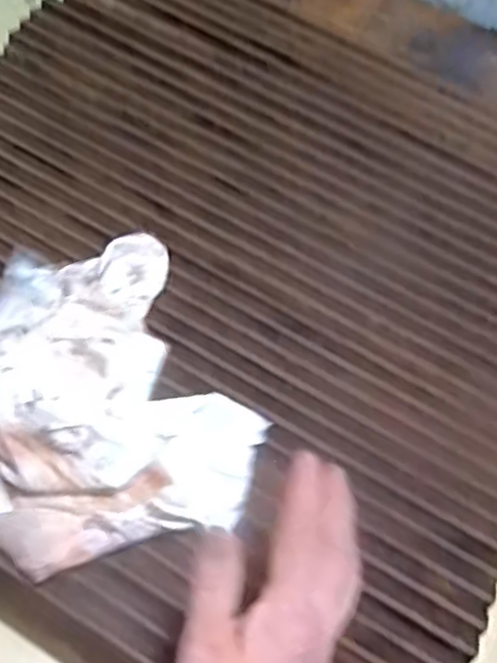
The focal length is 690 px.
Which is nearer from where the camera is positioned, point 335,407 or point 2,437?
point 2,437

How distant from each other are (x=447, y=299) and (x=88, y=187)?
0.302m

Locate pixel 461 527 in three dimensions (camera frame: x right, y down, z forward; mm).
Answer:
(143, 135, 483)

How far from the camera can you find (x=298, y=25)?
2.288 feet

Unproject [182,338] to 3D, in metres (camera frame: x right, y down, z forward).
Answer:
(-0.050, 0.006, 0.515)

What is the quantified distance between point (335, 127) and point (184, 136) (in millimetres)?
133

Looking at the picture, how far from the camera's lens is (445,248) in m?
0.586

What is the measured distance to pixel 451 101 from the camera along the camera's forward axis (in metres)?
0.671

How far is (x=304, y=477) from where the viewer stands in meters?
0.349

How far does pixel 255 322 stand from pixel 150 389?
0.343 feet

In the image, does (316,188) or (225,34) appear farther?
(225,34)

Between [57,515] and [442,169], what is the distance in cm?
43.0

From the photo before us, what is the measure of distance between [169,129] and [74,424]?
0.966 feet

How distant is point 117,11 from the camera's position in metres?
0.671

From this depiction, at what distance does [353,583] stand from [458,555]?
155 mm

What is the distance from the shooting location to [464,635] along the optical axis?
0.449m

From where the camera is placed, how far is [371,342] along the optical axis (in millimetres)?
537

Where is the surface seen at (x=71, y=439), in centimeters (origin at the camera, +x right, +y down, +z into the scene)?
(-11.3, 6.9, 42.9)

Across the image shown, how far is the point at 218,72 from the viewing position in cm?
64.6

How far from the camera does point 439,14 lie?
30.06 inches

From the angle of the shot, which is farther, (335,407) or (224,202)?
(224,202)

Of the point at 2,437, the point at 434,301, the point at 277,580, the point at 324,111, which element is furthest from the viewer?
the point at 324,111

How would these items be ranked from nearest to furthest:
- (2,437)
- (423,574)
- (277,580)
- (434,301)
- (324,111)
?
(277,580), (2,437), (423,574), (434,301), (324,111)
